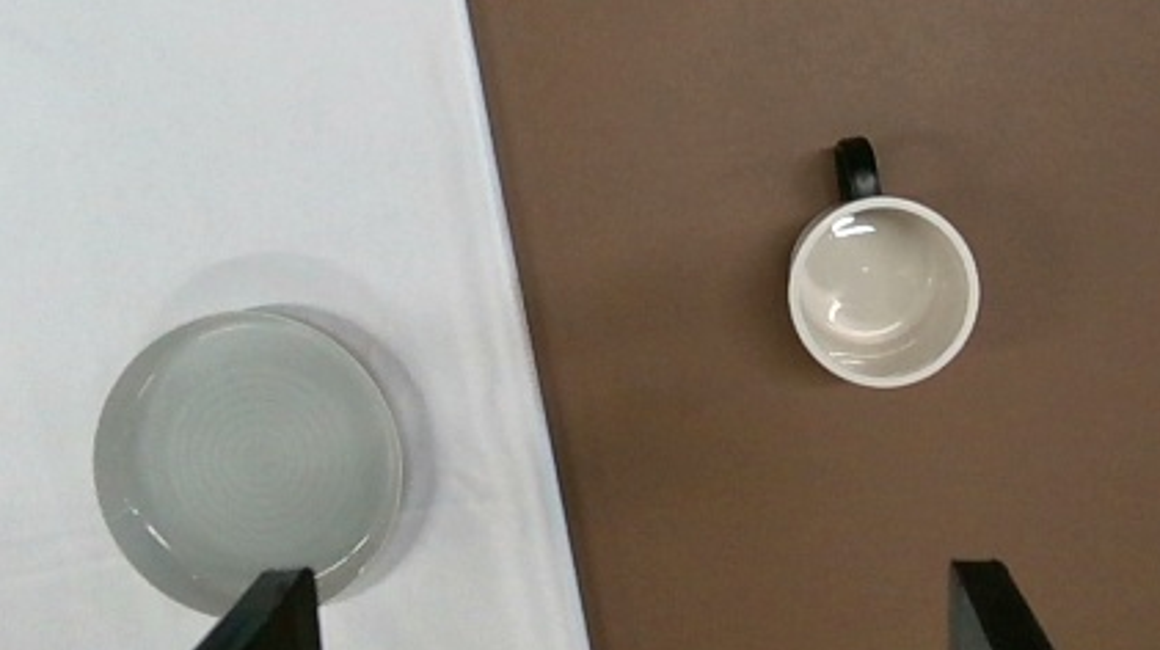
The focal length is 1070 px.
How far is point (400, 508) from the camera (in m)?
0.632
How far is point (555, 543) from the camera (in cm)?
62.9
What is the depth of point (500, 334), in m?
0.625
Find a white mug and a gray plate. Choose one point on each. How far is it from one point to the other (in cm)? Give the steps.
White mug: pixel (885, 293), depth ≈ 60.5 cm
Gray plate: pixel (249, 458), depth ≈ 63.1 cm
Offset across the image ≈ 38.7 cm
Depth offset = 63.1 - 60.5 = 2.6 cm
Straight-line distance = sqrt(offset across the image^2 + depth offset^2) = sqrt(38.7^2 + 2.6^2) = 38.8 cm
